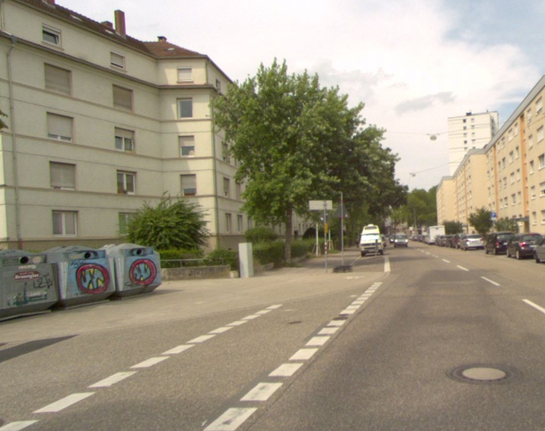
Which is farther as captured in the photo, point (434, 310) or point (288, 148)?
point (288, 148)

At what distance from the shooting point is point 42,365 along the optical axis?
8381 mm

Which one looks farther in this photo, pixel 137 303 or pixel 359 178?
pixel 359 178

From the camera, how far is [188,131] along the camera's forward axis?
40288mm

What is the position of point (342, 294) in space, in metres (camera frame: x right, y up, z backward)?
(2.06, -2.26, -13.27)

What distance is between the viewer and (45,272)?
45.1 feet

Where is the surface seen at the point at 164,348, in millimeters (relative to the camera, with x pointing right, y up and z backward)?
(-1569, -2159, -8300)

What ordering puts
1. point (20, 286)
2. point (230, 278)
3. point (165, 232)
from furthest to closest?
point (165, 232) → point (230, 278) → point (20, 286)

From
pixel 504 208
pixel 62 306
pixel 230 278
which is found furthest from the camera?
pixel 504 208

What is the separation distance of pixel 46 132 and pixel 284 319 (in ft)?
92.8

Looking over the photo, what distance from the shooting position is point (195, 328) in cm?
1021

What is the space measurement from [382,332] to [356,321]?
1.10 m

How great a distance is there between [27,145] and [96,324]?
78.2ft

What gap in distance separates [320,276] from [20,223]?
20099mm

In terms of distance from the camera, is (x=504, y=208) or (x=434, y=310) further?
(x=504, y=208)

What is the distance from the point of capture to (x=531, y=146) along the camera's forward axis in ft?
144

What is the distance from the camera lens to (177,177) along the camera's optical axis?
1591 inches

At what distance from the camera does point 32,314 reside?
44.8ft

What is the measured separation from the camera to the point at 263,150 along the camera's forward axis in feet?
83.9

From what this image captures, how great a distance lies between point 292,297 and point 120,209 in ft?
85.9

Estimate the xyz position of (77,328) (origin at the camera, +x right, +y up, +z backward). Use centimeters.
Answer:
(-390, -249, -1180)

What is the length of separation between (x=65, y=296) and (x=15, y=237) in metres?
20.0

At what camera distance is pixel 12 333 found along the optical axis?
39.6 ft
